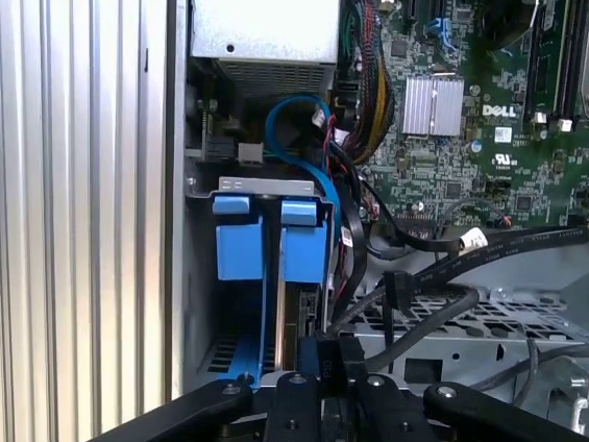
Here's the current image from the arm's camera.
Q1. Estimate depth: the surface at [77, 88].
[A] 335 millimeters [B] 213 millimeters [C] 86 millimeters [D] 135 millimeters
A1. [A] 335 millimeters

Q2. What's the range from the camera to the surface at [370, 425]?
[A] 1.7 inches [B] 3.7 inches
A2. [B] 3.7 inches

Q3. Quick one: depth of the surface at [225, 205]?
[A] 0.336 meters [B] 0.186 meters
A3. [B] 0.186 meters

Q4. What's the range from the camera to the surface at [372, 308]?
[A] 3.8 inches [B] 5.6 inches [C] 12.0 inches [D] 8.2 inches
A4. [C] 12.0 inches

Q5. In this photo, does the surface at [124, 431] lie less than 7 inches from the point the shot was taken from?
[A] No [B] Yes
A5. [B] Yes

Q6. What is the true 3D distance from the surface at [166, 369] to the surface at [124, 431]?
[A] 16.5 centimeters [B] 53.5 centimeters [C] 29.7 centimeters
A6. [C] 29.7 centimeters

